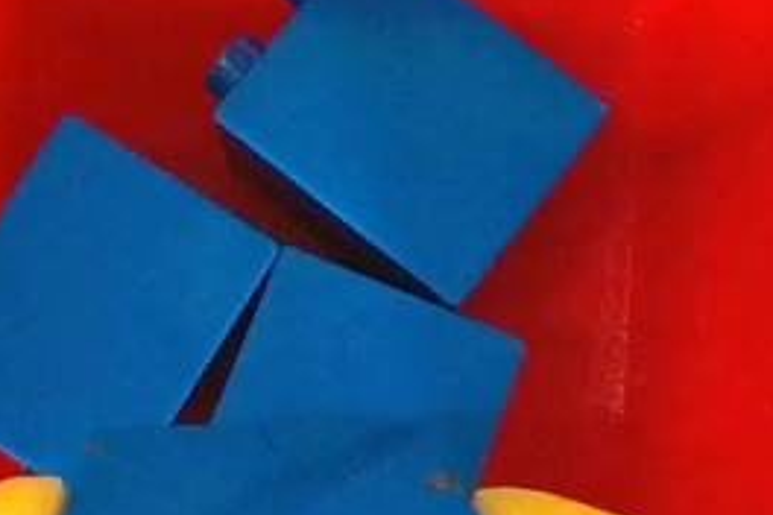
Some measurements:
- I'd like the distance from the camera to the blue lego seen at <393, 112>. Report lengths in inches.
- about 5.6 in
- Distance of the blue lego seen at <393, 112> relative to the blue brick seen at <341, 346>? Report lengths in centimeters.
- about 2.9 cm
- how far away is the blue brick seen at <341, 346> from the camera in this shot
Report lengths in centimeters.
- about 13.6 cm
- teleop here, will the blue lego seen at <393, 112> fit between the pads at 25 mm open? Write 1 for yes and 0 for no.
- 0
